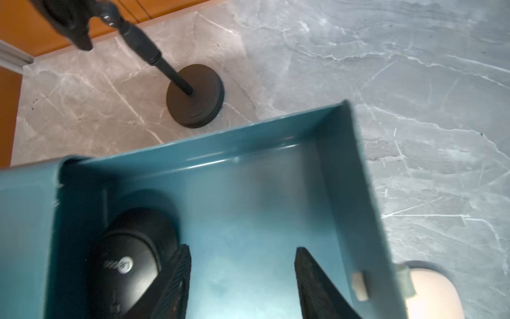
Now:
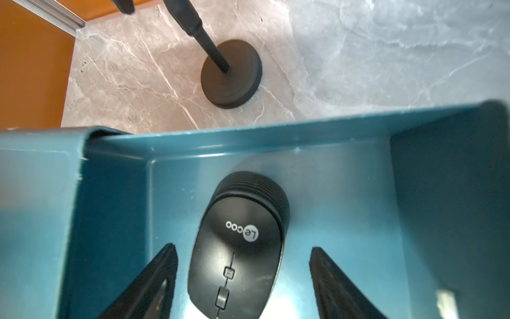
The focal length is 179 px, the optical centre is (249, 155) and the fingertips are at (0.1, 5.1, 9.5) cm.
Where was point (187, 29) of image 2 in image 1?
[148, 60]
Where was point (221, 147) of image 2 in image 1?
[181, 162]
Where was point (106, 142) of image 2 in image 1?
[81, 166]
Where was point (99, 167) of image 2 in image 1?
[72, 191]
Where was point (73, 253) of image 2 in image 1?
[54, 276]
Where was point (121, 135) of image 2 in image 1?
[95, 158]
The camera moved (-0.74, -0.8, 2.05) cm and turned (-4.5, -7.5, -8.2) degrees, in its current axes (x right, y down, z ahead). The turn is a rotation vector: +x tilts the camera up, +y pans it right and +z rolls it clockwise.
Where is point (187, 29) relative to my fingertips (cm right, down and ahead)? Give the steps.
In image 1: (148, 60)
Lens distortion: small
Corrected for the turn = (148, 60) rotated by (4.5, 7.5, 8.2) degrees = (188, 36)
Parallax in y = 36 - 29 = 7 px, too small to triangulate
Depth ≈ 21.6 cm
Right of the camera ≈ -7.4 cm
Down from the camera ≈ -14.2 cm
Offset = (right, down, depth) - fingertips = (-7.4, -14.2, 21.6) - (0.1, 5.1, 9.5) = (-7.5, -19.3, 12.1) cm
Between the fingers? no
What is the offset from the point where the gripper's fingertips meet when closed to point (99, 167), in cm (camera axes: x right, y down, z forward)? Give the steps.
In image 1: (72, 191)
Lens distortion: small
Corrected for the turn = (72, 191) rotated by (4.5, 7.5, 8.2) degrees = (112, 153)
Parallax in y = 153 - 167 = -14 px
Pixels from centre = 153 - 155 = -2 px
Depth = (focal length * move down - pixels from centre * move ahead) / parallax = (179 * (-0.8) - (-2) * 2.05) / (-14) = (-143.2 - (-4.1)) / (-14) = -139.1 / (-14) = 9.9 cm
Right of the camera = (x - centre x) * depth / focal length = (99 - 249) * 9.9 / 179 = -8.3 cm
Down from the camera = (y - centre y) * depth / focal length = (167 - 155) * 9.9 / 179 = 0.7 cm
Offset = (right, down, depth) - fingertips = (-8.3, 0.7, 9.9) - (0.1, 5.1, 9.5) = (-8.4, -4.4, 0.4) cm
Between the fingers? no
